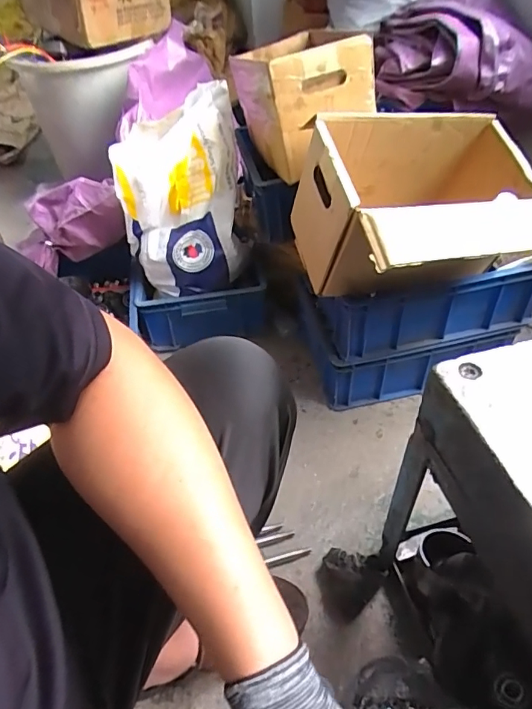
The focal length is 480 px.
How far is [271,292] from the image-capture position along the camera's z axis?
1.139 m

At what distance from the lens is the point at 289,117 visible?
0.805 meters

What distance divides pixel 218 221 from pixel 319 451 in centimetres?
50.7

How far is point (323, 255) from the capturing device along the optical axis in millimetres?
771

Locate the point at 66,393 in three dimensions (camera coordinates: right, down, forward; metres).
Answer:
(-0.128, 0.025, 0.310)

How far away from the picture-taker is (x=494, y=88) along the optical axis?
3.218ft

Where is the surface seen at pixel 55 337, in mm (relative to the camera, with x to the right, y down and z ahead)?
(-130, -11, 299)

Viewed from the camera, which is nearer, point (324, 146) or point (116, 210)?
point (324, 146)

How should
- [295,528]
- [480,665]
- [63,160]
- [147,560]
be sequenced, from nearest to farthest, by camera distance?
[147,560] < [480,665] < [295,528] < [63,160]

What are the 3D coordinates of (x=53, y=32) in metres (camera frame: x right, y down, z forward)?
(-0.537, -0.817, 1.224)

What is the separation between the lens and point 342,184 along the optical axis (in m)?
0.644

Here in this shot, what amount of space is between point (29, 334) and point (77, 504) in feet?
0.668

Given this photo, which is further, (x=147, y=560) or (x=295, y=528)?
(x=295, y=528)

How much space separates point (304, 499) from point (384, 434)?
20.2 cm

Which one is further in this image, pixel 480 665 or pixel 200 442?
pixel 480 665

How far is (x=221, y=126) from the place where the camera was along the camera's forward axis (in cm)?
94.8

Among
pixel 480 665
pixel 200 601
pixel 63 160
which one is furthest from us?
pixel 63 160

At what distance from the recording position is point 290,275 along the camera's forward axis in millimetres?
1081

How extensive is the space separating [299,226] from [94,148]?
2.399ft

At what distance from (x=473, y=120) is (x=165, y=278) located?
641 mm

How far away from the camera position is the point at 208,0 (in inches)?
62.33

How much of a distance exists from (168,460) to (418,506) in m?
0.621

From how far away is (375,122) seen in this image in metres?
0.722
